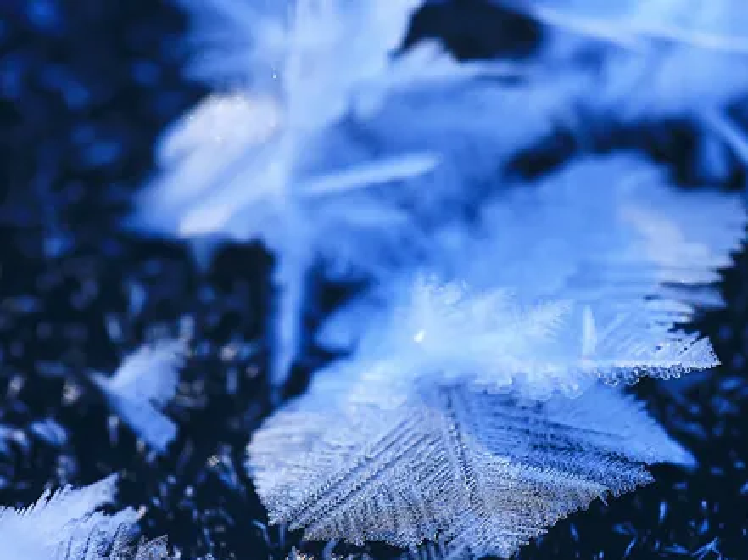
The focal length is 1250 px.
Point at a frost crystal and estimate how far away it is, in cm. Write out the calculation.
Pixel: (450, 464)
Opposite edges: (256, 474), (687, 453)
Size in the image = √((687 − 256)² + (474 − 453)²) = 432 px
Physical size ≈ 1.9 cm
Distance from the camera = focal length × physical size / size in the image = 1250 × 1.9 / 432 = 5.5 cm
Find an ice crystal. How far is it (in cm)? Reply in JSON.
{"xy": [146, 389], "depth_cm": 5.5}
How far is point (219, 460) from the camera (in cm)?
5.7
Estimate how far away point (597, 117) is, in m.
0.052
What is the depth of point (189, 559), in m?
0.058
